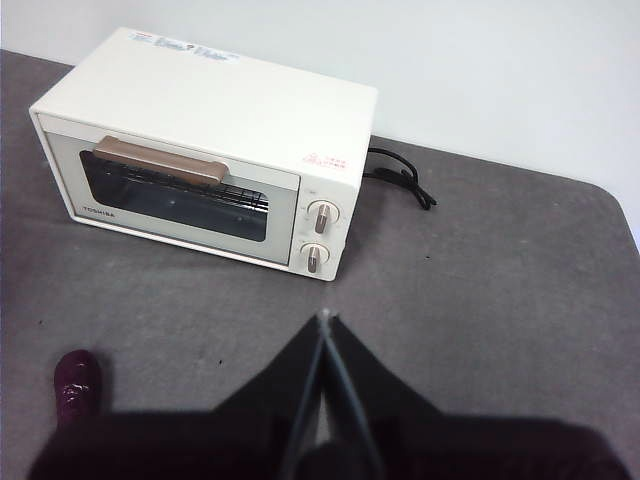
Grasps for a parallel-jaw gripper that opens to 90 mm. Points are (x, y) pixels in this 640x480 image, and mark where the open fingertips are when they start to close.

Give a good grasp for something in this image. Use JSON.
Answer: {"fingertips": [[47, 398], [112, 383]]}

